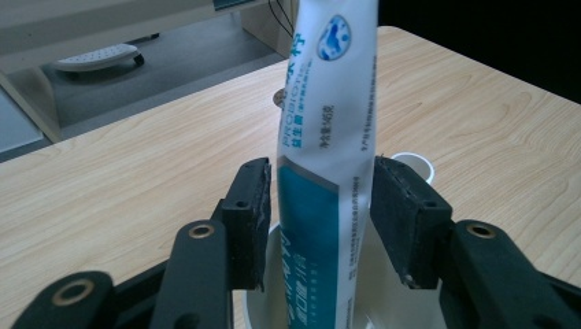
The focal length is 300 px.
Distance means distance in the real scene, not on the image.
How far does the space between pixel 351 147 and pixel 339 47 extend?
0.037 metres

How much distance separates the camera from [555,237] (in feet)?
0.730

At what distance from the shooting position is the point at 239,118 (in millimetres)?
339

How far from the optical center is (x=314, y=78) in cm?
9.5

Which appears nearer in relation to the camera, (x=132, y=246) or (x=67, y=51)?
(x=132, y=246)

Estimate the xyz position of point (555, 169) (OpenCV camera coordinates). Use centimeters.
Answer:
(24.0, 0.4, 26.7)

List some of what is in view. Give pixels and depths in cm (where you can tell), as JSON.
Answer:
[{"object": "toothpaste tube", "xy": [328, 144], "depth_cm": 10.1}, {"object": "cup", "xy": [274, 309]}]

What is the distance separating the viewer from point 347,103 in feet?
0.315

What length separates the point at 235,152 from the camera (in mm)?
300

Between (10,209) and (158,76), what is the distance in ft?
4.964

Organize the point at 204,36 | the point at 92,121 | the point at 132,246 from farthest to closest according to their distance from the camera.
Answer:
the point at 204,36
the point at 92,121
the point at 132,246

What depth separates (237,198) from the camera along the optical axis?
8.0 cm

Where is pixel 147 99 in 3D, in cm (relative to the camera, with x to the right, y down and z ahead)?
(-70.5, -32.1, 145.5)

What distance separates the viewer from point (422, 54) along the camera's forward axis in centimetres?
42.2

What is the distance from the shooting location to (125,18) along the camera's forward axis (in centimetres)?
111.7

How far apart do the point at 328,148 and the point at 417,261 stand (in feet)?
0.145

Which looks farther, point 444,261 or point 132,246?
point 132,246

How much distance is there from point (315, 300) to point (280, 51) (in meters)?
1.747
